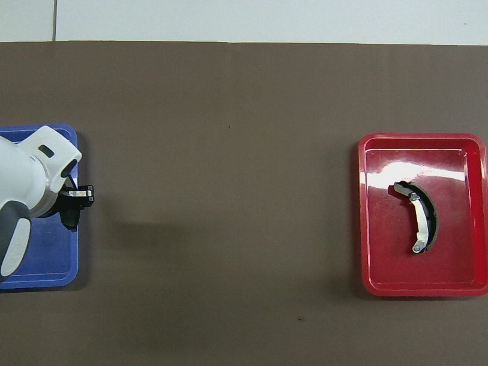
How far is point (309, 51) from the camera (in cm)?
89.6
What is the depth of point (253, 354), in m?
0.82
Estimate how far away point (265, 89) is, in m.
0.89
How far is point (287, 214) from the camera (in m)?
0.86
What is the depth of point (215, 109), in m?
0.89
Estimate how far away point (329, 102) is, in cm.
88.8
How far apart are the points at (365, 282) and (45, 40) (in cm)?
85.8
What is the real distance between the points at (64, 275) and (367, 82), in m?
0.75
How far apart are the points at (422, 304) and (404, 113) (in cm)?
40.4
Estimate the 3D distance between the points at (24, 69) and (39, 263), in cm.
42.2
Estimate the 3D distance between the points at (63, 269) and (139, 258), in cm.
15.4
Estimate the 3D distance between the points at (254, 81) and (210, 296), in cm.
46.9
